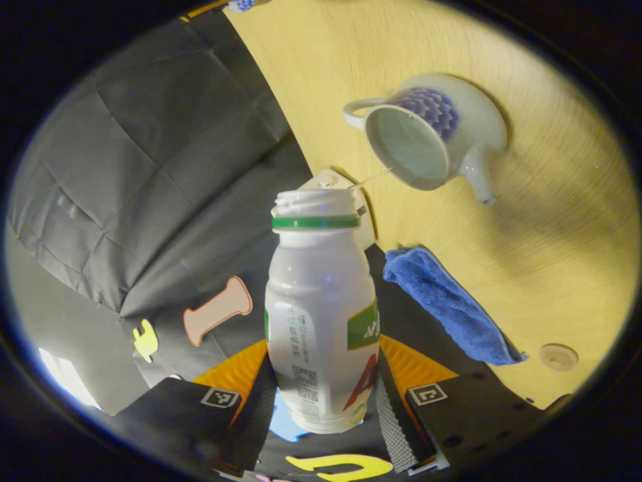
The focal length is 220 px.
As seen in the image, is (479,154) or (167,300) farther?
(167,300)

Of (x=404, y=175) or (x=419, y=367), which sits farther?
(x=404, y=175)

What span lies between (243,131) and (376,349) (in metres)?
0.64

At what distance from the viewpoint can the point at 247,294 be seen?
1.834 feet

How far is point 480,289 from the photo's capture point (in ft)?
0.97

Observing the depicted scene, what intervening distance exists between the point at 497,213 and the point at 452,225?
97 mm

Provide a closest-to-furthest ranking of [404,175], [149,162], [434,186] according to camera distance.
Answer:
[434,186] → [404,175] → [149,162]

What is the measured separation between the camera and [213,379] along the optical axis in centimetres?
7.5

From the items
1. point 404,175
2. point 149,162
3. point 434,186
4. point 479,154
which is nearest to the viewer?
point 479,154

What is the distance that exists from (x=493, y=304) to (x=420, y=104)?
1.281 ft

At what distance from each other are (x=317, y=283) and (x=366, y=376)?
0.237 ft

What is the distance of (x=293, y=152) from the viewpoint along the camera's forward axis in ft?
2.06

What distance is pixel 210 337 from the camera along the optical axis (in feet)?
1.72

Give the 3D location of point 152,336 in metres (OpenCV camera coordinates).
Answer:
(-0.708, 0.453, 0.588)

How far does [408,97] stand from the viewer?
0.325 ft

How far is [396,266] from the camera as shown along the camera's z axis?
0.49 meters

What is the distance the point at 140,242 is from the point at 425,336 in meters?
0.94

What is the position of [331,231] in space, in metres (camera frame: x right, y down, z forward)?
(0.004, -0.004, 0.091)

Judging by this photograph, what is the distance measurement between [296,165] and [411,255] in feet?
1.54

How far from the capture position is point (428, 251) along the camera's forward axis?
38.4cm

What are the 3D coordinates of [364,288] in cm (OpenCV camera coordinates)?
(2.0, 2.5, 9.5)

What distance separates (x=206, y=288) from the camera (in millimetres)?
609

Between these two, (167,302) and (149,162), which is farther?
(167,302)
